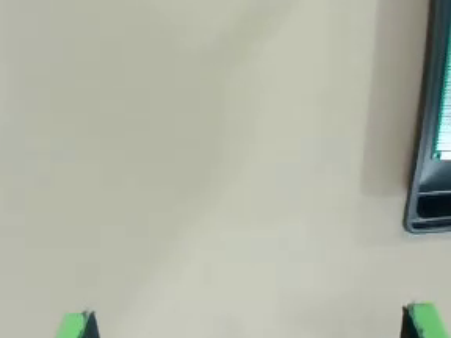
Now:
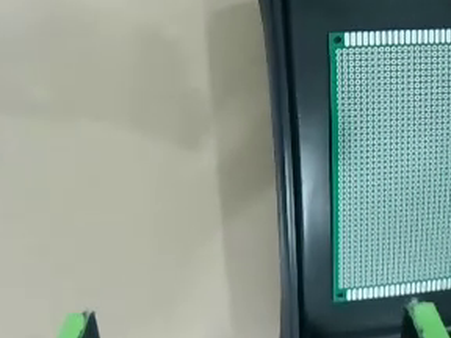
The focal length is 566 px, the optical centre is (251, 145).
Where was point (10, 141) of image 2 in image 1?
[226, 19]
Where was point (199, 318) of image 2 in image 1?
[340, 166]
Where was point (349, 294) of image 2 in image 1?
[445, 155]
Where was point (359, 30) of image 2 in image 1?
out of view
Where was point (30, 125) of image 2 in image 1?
[246, 8]
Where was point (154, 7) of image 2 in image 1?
out of view
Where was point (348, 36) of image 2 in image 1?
out of view
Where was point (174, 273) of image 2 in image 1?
[330, 129]
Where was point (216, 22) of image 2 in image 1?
out of view
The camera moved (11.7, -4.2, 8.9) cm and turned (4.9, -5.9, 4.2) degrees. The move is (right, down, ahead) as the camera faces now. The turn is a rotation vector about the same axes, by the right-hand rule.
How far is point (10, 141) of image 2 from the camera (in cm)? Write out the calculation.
In image 1: (226, 19)
Lens distortion: too large to triangulate
Depth by eye ≈ 22.6 cm
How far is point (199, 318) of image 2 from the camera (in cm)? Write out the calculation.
In image 1: (340, 166)
Lens distortion: too large to triangulate
Depth by eye ≈ 25.2 cm
